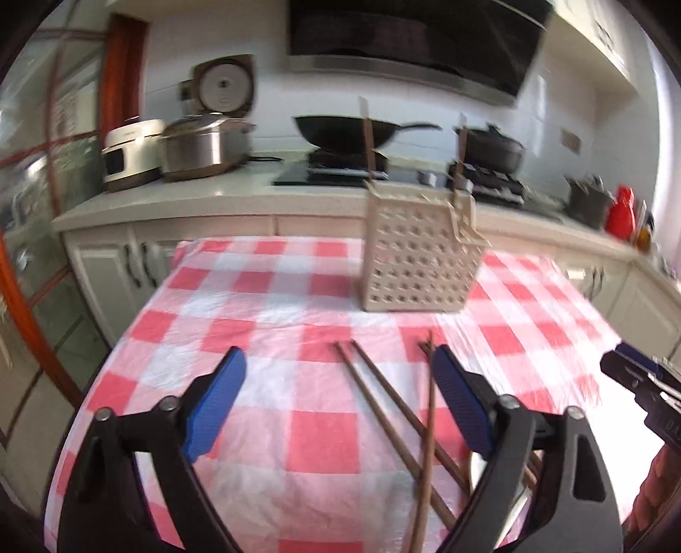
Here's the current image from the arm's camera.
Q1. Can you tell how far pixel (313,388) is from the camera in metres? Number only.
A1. 0.228

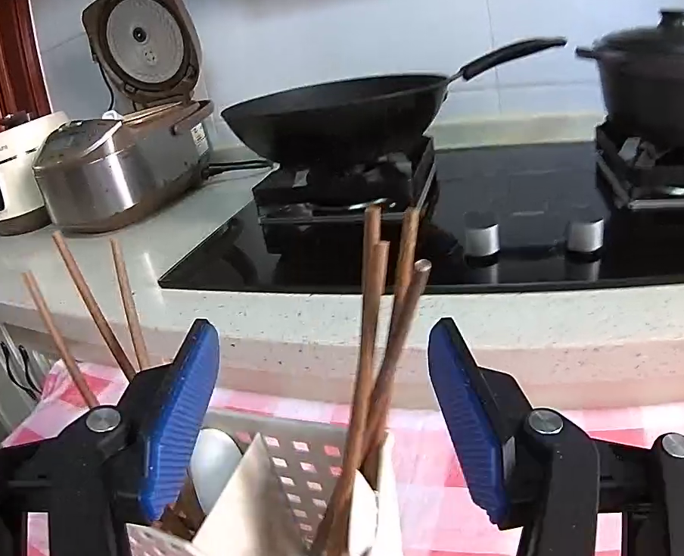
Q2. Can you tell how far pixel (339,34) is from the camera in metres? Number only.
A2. 0.796

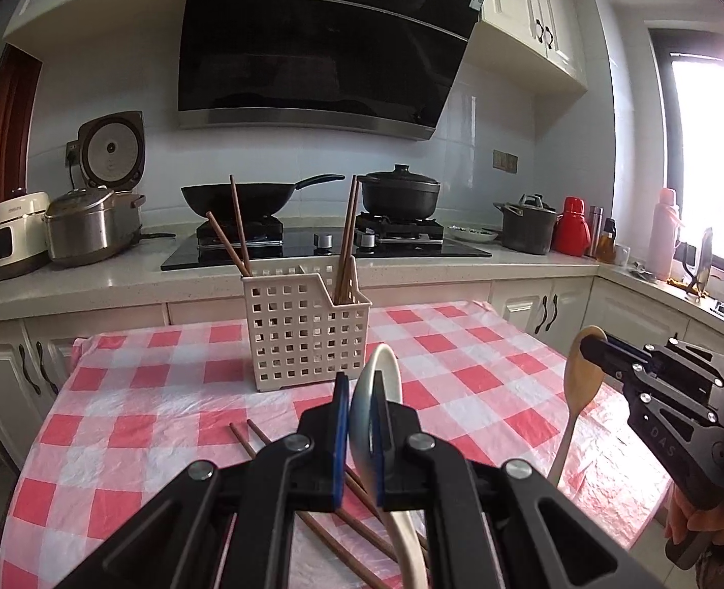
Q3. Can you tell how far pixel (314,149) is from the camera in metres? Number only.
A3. 1.033

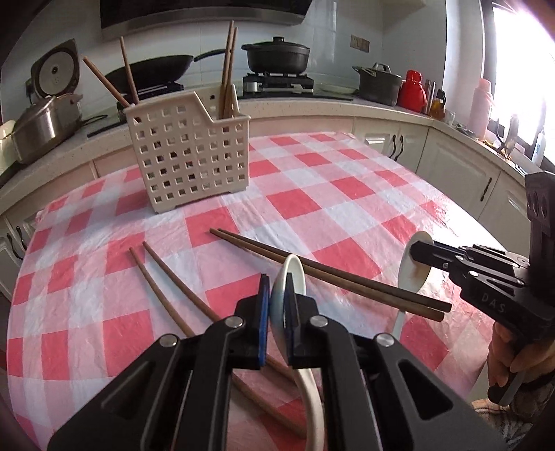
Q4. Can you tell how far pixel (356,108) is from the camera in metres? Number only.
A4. 0.543

